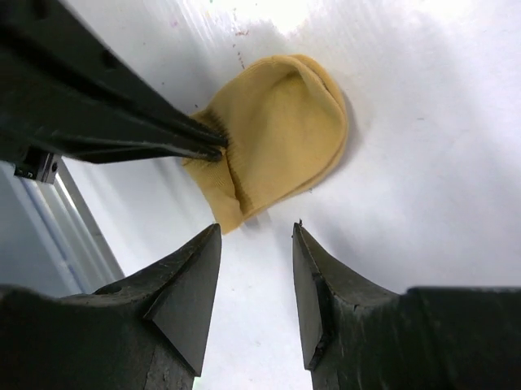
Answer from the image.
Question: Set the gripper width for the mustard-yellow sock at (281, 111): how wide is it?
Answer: approx. 7.2 centimetres

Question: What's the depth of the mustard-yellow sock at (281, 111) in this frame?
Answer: approx. 17.4 centimetres

